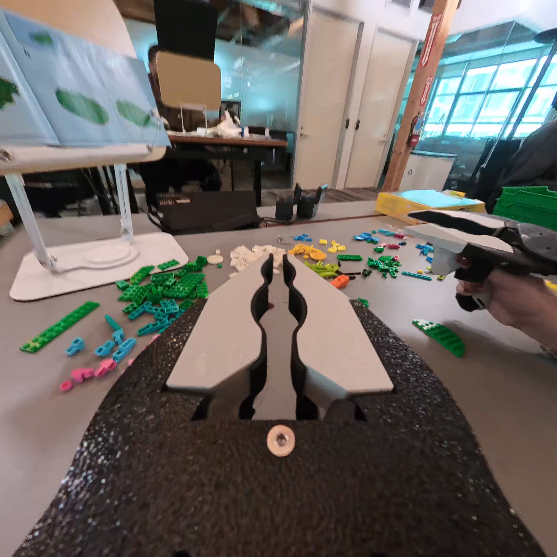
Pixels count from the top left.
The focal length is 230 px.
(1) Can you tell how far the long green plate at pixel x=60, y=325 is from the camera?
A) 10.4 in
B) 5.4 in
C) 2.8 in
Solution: A
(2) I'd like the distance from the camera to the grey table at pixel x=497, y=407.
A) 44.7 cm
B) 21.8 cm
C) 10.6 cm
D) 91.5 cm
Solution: B
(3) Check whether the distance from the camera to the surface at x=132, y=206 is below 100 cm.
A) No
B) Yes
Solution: A
